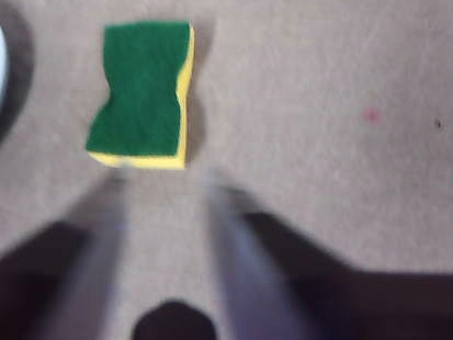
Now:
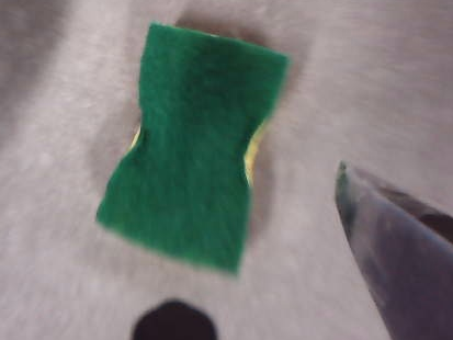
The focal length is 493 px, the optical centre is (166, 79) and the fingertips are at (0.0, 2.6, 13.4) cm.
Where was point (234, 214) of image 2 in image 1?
[169, 121]
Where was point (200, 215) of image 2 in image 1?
[148, 126]
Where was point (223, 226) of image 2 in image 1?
[163, 128]
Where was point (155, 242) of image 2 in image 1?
[122, 148]
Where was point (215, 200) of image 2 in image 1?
[157, 115]
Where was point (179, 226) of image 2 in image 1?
[136, 135]
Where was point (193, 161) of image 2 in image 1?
[140, 97]
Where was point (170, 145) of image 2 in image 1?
[125, 92]
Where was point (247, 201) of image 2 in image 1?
[178, 113]
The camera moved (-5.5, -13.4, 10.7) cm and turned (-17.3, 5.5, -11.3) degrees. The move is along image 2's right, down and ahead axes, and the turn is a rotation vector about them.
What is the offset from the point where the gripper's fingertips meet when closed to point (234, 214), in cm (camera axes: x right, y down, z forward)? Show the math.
Same point in image 1: (169, 121)
Lens distortion: small
Without the rotation = (169, 121) rotated by (17.3, -5.5, 11.3) degrees = (128, -34)
Shift in y = -34 − 214 = -248 px
Pixels from centre = -34 − 79 = -113 px
Depth = (focal length × move down − pixels from centre × move ahead) ÷ shift = (493 × (-13.4) − (-113) × 10.7) ÷ (-248) = (-6606.2 − (-1209.1)) ÷ (-248) = -5397.1 ÷ (-248) = 21.8 cm
Right of the camera = (x − centre x) × depth ÷ focal length = (234 − 166) × 21.8 ÷ 493 = 3.0 cm
Down from the camera = (y − centre y) × depth ÷ focal length = (214 − 79) × 21.8 ÷ 493 = 6.0 cm
Offset = (right, down, depth) − fingertips = (3.0, 6.0, 21.8) − (0.0, 2.6, 13.4) = (3.0, 3.4, 8.4) cm
If I closed now, would that point be between the fingertips? no
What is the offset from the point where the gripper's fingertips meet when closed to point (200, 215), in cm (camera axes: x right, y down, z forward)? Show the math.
Same point in image 1: (148, 126)
Lens distortion: small
Without the rotation = (148, 126) rotated by (17.3, -5.5, 11.3) degrees = (105, -33)
Shift in y = -33 − 215 = -248 px
Pixels from centre = -33 − 79 = -112 px
Depth = (focal length × move down − pixels from centre × move ahead) ÷ shift = (493 × (-13.4) − (-112) × 10.7) ÷ (-248) = (-6606.2 − (-1198.4)) ÷ (-248) = -5407.8 ÷ (-248) = 21.8 cm
Right of the camera = (x − centre x) × depth ÷ focal length = (200 − 166) × 21.8 ÷ 493 = 1.5 cm
Down from the camera = (y − centre y) × depth ÷ focal length = (215 − 79) × 21.8 ÷ 493 = 6.0 cm
Offset = (right, down, depth) − fingertips = (1.5, 6.0, 21.8) − (0.0, 2.6, 13.4) = (1.5, 3.4, 8.4) cm
If I closed now, would that point be between the fingertips? no
